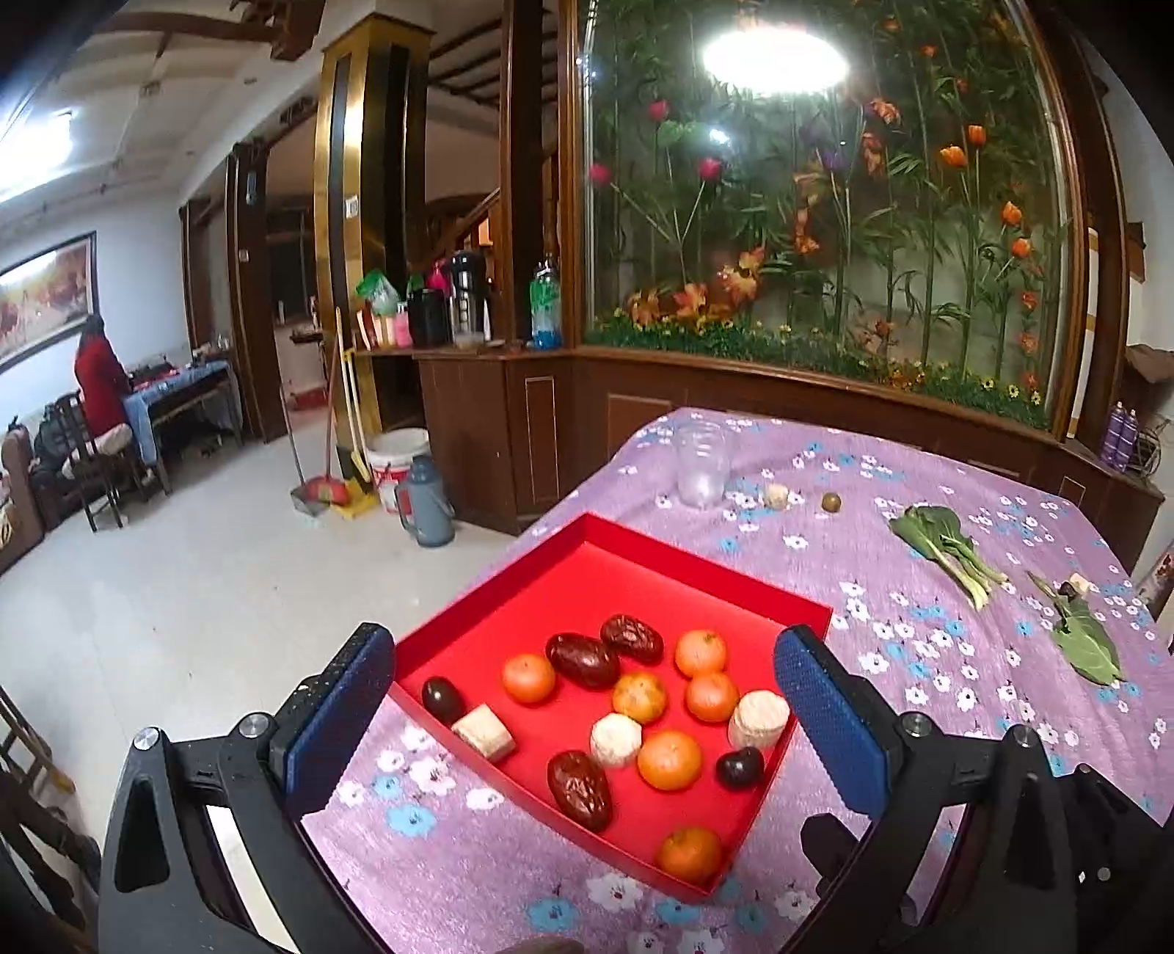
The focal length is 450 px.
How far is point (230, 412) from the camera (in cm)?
281.4
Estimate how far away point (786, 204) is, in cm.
106.4
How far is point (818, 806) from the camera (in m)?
0.190
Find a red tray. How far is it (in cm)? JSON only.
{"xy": [596, 568], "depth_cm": 39.0}
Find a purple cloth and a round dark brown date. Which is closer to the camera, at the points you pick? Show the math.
Purple cloth: pixel (442, 862), depth ≈ 16.8 cm
Round dark brown date: pixel (625, 634), depth ≈ 29.3 cm
Depths: 16.8 < 29.3
Closer to the camera: purple cloth
